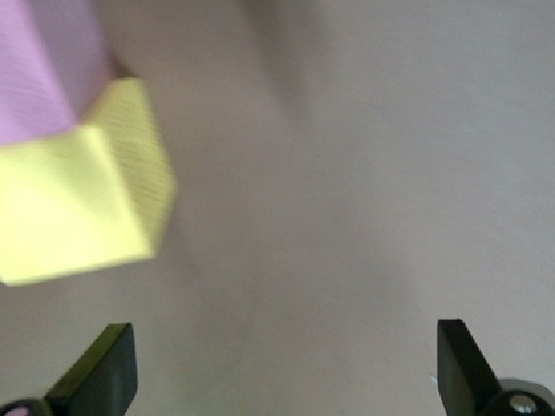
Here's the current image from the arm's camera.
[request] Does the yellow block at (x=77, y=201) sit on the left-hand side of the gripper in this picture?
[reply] yep
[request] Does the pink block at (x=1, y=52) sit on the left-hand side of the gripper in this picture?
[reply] yep
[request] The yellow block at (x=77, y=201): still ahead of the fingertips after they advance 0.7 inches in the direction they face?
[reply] yep
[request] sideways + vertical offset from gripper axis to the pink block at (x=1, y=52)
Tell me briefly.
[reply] Shift 91 millimetres to the left and 87 millimetres up.
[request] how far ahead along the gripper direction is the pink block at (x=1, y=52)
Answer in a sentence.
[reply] To be level with the pink block at (x=1, y=52), the gripper must still advance 10 millimetres.
